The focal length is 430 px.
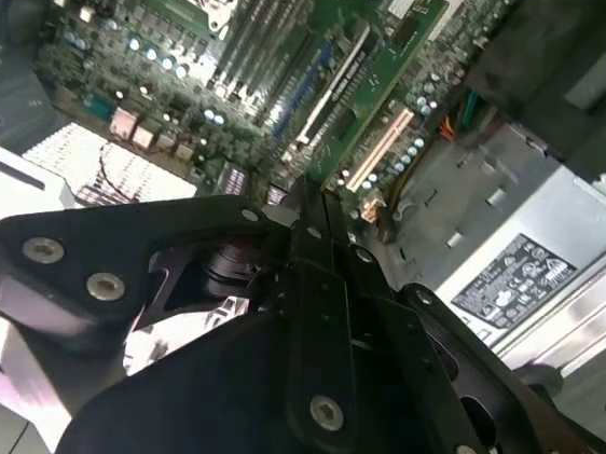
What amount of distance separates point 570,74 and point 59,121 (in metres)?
0.347

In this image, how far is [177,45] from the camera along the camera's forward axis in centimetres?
34.0

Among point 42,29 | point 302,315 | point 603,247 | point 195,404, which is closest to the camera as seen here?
point 195,404

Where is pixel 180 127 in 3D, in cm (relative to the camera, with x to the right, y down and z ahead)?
(-10.8, -8.8, 37.3)

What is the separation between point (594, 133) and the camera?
228 millimetres

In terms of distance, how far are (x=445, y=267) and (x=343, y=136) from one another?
0.152 meters

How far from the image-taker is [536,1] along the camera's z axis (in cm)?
29.2

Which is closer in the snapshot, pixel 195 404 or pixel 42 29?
pixel 195 404

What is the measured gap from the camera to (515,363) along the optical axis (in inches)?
21.89

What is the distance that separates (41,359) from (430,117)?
353mm

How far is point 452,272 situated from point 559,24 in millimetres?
163

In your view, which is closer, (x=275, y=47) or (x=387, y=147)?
(x=275, y=47)

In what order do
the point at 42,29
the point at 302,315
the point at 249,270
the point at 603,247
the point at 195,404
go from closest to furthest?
the point at 195,404 < the point at 302,315 < the point at 249,270 < the point at 603,247 < the point at 42,29

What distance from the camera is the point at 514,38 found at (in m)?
0.293

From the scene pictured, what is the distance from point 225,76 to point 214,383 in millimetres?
325

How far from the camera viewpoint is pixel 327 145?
18.0cm

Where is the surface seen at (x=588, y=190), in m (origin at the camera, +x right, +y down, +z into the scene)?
(0.161, -0.021, 0.246)

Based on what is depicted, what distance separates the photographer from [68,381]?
66 millimetres

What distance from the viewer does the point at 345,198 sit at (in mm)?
412

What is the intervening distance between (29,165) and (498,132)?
310 millimetres

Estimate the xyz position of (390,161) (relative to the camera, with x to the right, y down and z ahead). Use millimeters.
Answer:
(79, -60, 391)

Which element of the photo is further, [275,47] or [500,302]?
[275,47]

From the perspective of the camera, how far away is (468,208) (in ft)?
0.975
